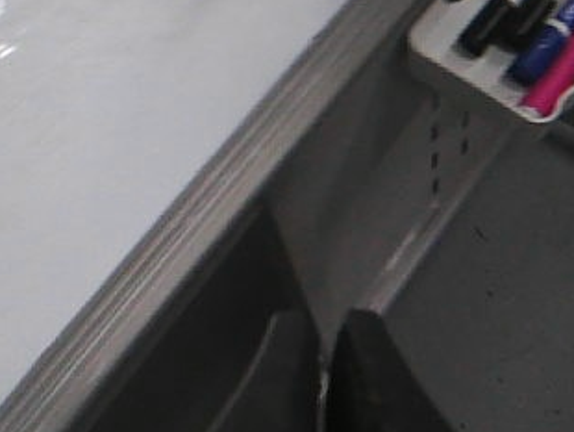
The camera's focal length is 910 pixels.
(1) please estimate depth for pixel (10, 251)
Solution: around 10 in
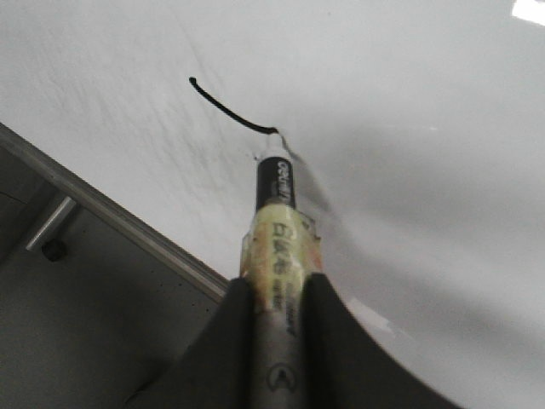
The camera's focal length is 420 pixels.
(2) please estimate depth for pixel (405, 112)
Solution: around 6 in
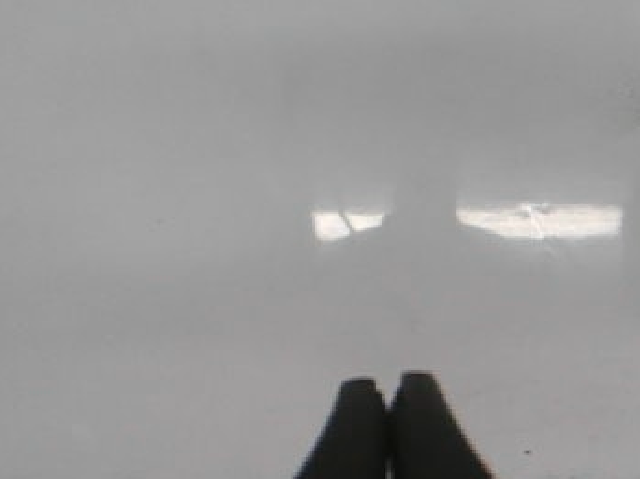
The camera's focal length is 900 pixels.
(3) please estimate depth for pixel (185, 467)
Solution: around 13 in
